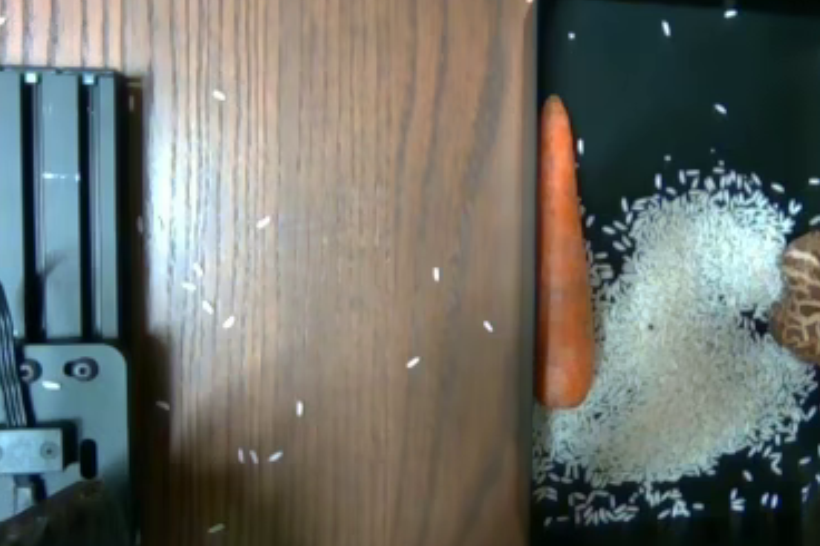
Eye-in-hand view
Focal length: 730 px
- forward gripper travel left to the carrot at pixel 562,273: 8 inches.
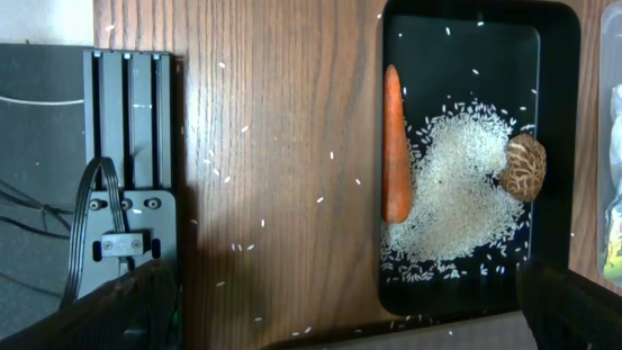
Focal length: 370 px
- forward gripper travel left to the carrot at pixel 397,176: 8 inches.
